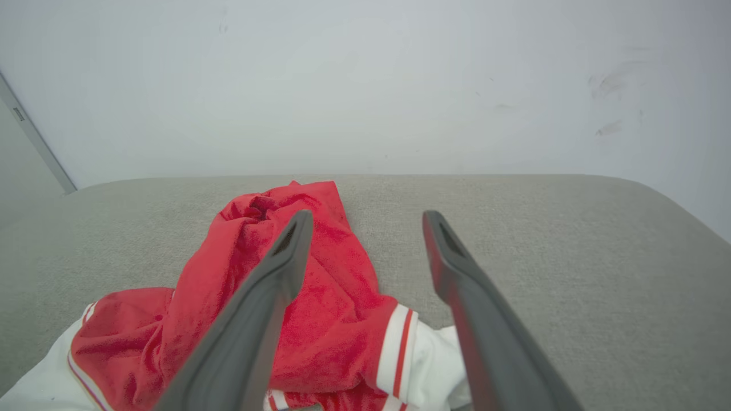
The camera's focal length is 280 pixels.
Let me know the depth of the garment at pixel <320, 307>. Measure in cm.
=> Approximately 20.4 centimetres
Could you estimate how far the spot at pixel <208, 169> is from the camera, in cm?
=> Approximately 72.5 centimetres
The spot at pixel <491, 233> is how far from the camera, in cm?
=> Approximately 30.9 centimetres
camera to the spot at pixel <498, 161> distance pls
Measure in cm.
=> Approximately 59.2 centimetres
I want to know how far the spot at pixel <129, 188> is from the camera. Measure in cm.
=> Approximately 53.3 centimetres
I want to know how far the spot at pixel <631, 246> is from the camera. Measure in cm.
=> Approximately 28.0 centimetres
For the log: distance between the garment at pixel <320, 307> and the spot at pixel <631, 246>, in cm?
=> Approximately 32.3 centimetres
